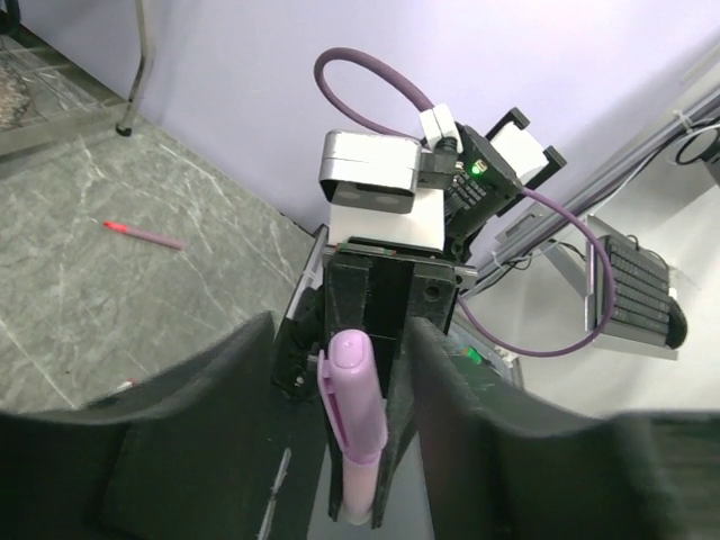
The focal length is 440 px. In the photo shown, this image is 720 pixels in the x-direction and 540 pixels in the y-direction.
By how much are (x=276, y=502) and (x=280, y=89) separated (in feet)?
2.001

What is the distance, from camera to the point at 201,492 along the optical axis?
79 mm

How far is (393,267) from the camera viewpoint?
0.217 meters

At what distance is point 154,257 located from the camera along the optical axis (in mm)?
581

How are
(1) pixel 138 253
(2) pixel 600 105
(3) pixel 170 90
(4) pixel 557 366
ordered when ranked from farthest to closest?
1. (4) pixel 557 366
2. (3) pixel 170 90
3. (2) pixel 600 105
4. (1) pixel 138 253

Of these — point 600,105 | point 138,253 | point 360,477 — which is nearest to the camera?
point 360,477

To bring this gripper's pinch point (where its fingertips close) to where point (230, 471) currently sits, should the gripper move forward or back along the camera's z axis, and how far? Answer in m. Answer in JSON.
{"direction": "back", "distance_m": 0.054}

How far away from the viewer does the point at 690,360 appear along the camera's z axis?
1.046m

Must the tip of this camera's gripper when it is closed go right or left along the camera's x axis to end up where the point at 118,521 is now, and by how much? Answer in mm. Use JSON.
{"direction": "left", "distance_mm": 26}

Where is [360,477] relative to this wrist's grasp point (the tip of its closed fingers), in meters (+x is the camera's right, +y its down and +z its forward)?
(0.007, 0.065, 0.028)

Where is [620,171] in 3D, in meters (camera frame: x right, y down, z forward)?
(0.416, -0.161, 0.693)

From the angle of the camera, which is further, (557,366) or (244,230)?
(557,366)

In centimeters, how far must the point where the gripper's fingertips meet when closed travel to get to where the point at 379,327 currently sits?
8.7

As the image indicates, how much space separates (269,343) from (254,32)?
0.689 meters

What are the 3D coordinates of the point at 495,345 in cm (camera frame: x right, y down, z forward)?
(31.8, 16.9, 102.1)

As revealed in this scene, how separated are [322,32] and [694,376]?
115.4cm

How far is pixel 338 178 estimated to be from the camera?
0.181m

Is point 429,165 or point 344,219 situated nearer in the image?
point 429,165

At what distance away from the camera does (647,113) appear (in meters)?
0.677

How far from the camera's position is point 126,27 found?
70.5cm

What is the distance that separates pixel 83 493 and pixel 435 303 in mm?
173

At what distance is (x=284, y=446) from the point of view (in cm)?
52.7

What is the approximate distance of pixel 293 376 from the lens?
590 mm

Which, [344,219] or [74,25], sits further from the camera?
[74,25]

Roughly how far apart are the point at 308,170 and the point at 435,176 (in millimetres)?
645

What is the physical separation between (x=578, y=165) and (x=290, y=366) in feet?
1.876

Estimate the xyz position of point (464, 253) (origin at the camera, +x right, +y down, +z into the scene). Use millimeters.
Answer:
(88, -16, 366)
